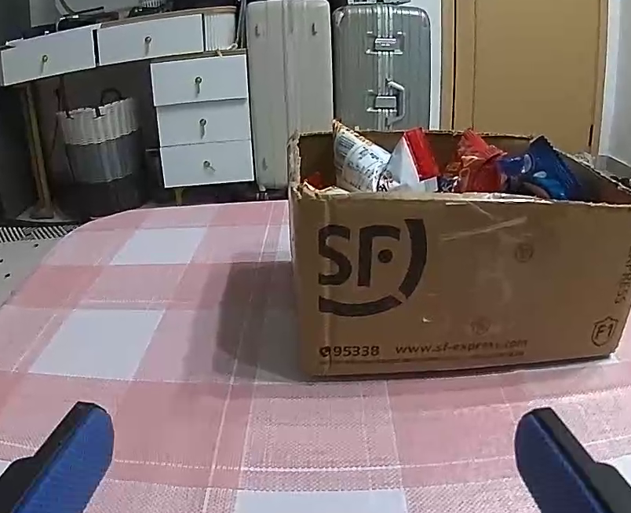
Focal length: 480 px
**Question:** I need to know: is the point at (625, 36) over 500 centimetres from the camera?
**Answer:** No.

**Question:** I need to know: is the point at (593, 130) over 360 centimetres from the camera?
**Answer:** No.

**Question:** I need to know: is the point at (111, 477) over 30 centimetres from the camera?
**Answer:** No.

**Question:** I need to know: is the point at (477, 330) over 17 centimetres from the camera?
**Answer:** Yes.

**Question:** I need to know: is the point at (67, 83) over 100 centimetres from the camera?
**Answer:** Yes.

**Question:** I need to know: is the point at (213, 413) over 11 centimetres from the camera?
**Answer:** Yes.

